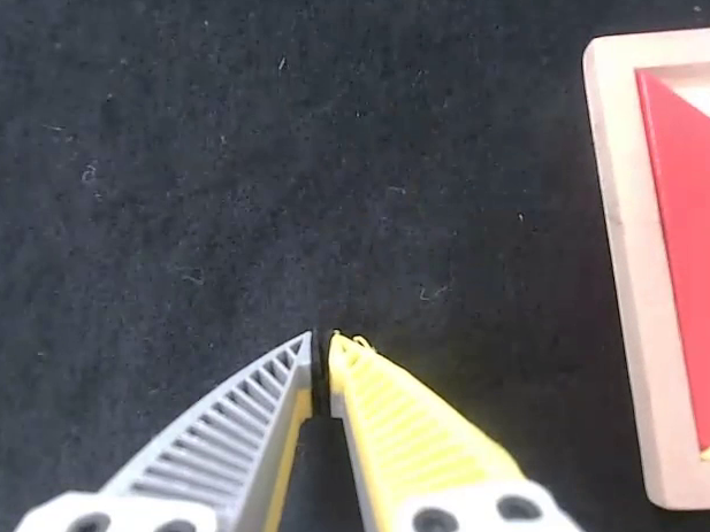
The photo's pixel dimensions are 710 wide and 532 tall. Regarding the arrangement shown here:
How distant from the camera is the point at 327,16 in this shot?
15.9 cm

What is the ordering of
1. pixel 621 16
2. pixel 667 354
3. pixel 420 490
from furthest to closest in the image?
pixel 621 16, pixel 667 354, pixel 420 490

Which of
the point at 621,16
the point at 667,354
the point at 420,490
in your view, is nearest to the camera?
the point at 420,490

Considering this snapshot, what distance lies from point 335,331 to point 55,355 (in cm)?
8.0

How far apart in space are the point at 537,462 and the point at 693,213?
2.97 inches

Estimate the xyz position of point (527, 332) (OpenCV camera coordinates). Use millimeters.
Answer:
(46, 18, 141)

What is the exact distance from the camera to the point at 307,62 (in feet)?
0.516

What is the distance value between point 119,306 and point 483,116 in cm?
11.8

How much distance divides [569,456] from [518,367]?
2.5 centimetres

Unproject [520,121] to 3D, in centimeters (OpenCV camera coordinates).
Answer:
(4.7, -4.1, 15.0)

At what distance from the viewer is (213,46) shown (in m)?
0.160

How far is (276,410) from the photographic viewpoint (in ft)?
0.328

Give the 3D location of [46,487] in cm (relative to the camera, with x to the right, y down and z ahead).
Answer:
(-8.4, 6.0, 14.1)

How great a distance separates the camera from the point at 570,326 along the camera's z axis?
5.52 inches

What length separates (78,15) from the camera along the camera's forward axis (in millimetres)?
165

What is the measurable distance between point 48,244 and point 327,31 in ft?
0.343

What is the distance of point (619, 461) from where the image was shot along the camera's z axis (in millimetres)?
135

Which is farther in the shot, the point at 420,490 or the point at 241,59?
the point at 241,59

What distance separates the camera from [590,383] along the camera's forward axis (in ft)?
0.452

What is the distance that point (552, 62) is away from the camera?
0.152 meters

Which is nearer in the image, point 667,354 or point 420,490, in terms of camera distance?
point 420,490

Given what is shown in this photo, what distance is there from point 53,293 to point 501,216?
129 millimetres
